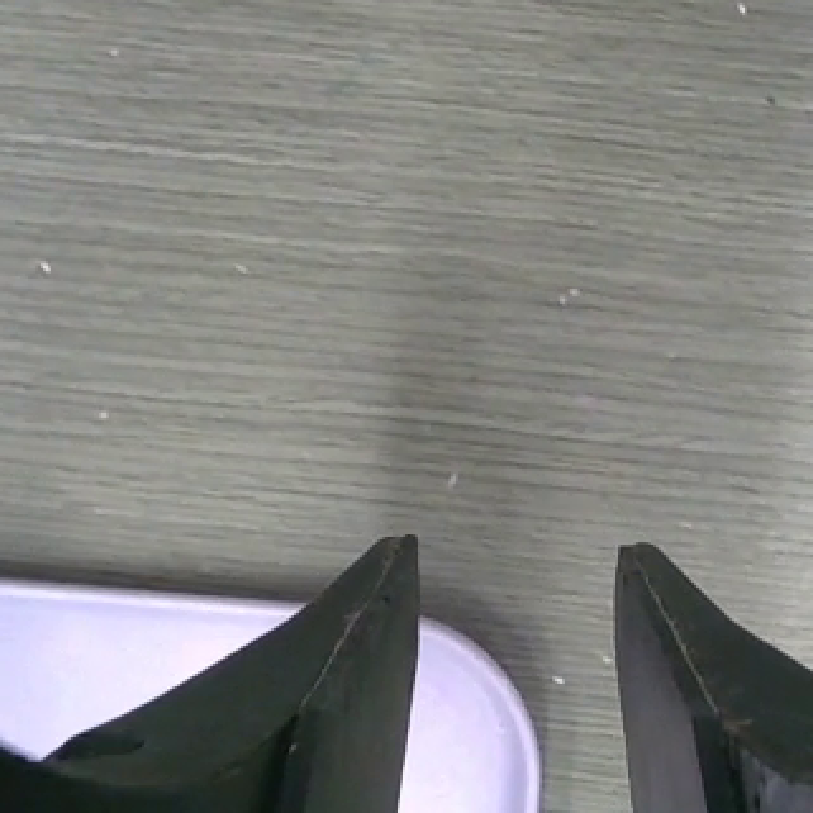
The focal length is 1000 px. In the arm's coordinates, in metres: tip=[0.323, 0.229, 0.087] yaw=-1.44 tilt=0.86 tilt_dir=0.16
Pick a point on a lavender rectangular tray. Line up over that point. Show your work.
Lavender rectangular tray: pixel (31, 662)
Where the gripper would land: (531, 518)
Offset right in the image: about -0.114 m
Offset up in the image: about -0.032 m
Image right, in the arm's axes = (cos(yaw), sin(yaw)) = (cos(-1.44), sin(-1.44)) = (0.130, -0.991)
Image up, in the arm's axes = (-sin(yaw), cos(yaw)) = (0.991, 0.130)
Move = offset right * image right + offset up * image up = -0.114 * (0.130, -0.991) + (-0.032) * (0.991, 0.130) = (-0.047, 0.109) m
New position = tip + move = (0.323, 0.229) + (-0.047, 0.109) = (0.276, 0.338) m
Length of the move = sqrt((-0.047)^2 + 0.109^2) = 0.119 m
Lined up before the move (within 0.02 m)? 0.119 >= 0.02, so no
